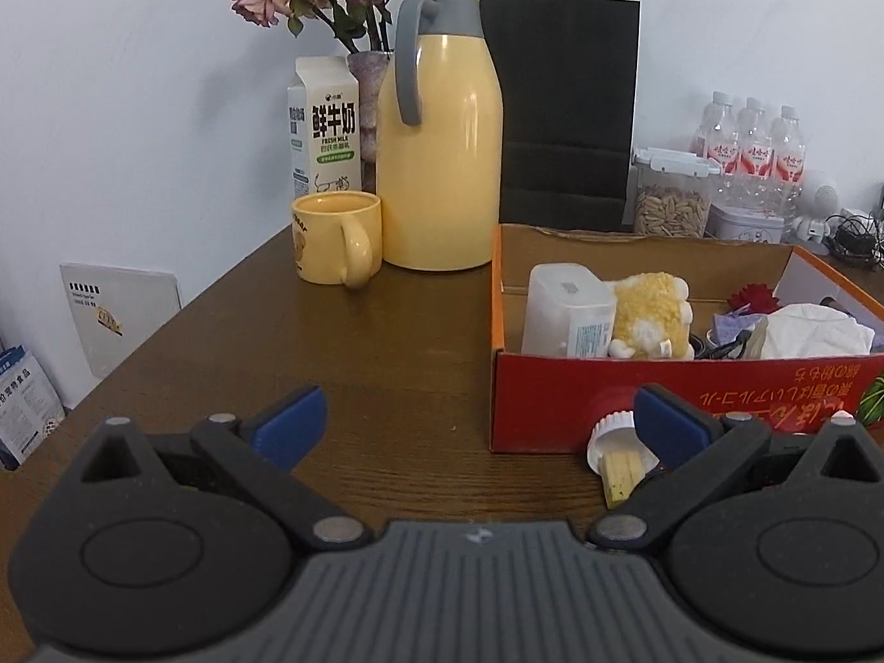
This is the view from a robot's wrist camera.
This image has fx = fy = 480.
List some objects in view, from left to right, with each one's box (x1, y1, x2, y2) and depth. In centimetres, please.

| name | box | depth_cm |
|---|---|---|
| white milk carton | [288, 56, 361, 198] | 53.5 |
| yellow mug | [292, 191, 382, 289] | 45.1 |
| flower vase | [347, 51, 391, 193] | 56.3 |
| yellow plush toy | [609, 272, 694, 360] | 28.5 |
| clear plastic food jar | [634, 147, 720, 237] | 59.5 |
| clear water bottle | [689, 91, 731, 157] | 64.8 |
| white plastic bottle | [706, 104, 739, 203] | 64.4 |
| clear water bottle | [733, 98, 773, 210] | 64.6 |
| clear water bottle | [770, 105, 806, 220] | 63.9 |

